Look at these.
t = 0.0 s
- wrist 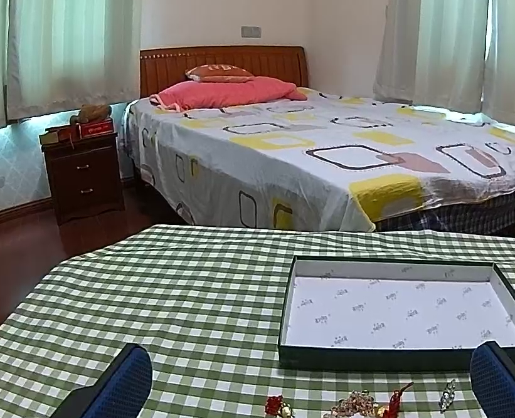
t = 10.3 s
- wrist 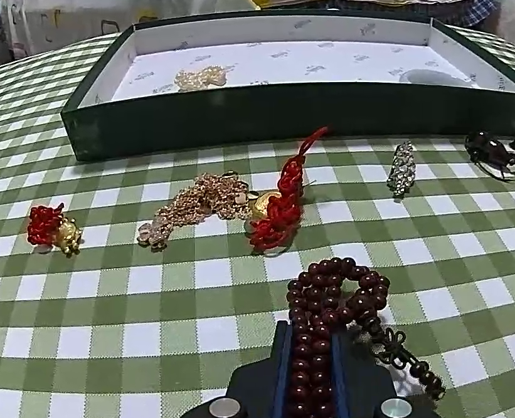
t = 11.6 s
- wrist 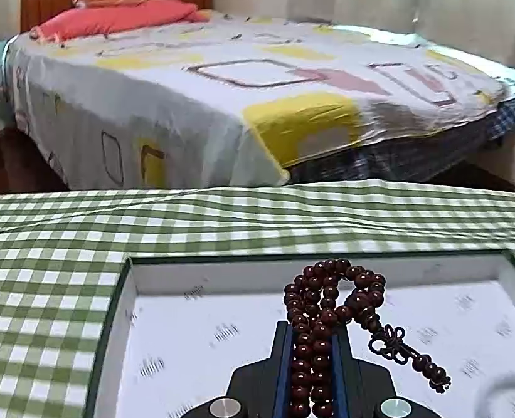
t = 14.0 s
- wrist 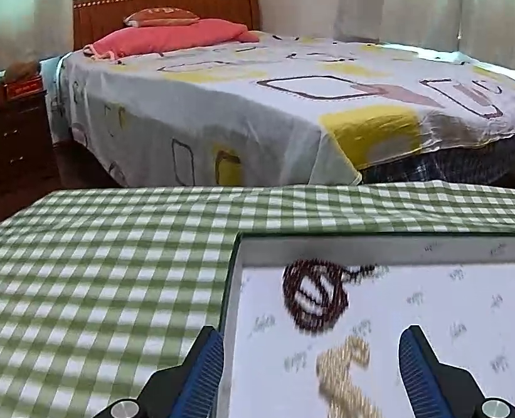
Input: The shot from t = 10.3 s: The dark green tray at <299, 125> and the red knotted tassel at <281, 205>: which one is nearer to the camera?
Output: the red knotted tassel
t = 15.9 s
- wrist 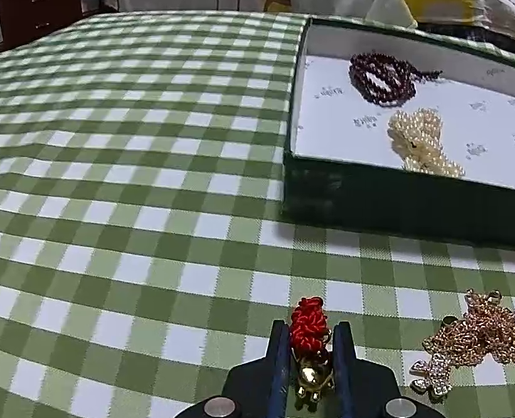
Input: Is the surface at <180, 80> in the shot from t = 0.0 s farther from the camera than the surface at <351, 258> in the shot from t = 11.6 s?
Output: yep
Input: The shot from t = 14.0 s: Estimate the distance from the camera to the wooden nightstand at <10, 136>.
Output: 168 centimetres
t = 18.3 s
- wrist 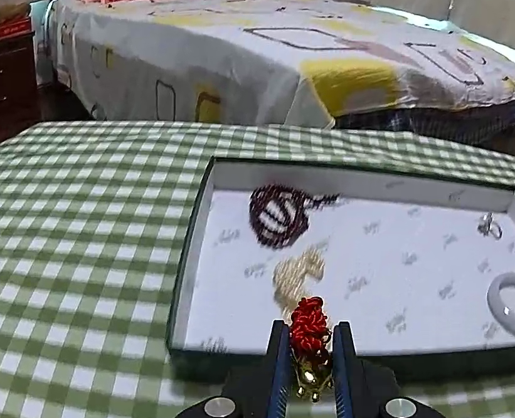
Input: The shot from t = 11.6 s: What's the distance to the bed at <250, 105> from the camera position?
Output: 51 centimetres
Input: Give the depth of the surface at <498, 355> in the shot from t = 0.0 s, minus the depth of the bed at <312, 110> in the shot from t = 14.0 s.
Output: -49 centimetres
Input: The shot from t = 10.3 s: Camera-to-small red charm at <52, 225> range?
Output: 17 centimetres
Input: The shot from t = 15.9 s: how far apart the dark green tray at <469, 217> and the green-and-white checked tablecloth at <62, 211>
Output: 20 centimetres
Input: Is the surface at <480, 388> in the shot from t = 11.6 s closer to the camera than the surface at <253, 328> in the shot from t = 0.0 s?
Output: yep
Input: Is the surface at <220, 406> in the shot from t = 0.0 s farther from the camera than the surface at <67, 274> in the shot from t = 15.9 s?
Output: yep
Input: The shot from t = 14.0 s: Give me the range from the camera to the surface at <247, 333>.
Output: 27 centimetres
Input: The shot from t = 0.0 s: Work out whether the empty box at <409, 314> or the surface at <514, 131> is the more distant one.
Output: the surface at <514, 131>
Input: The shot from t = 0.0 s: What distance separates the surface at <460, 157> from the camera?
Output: 116 centimetres
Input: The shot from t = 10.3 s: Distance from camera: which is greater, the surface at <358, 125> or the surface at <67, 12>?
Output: the surface at <67, 12>
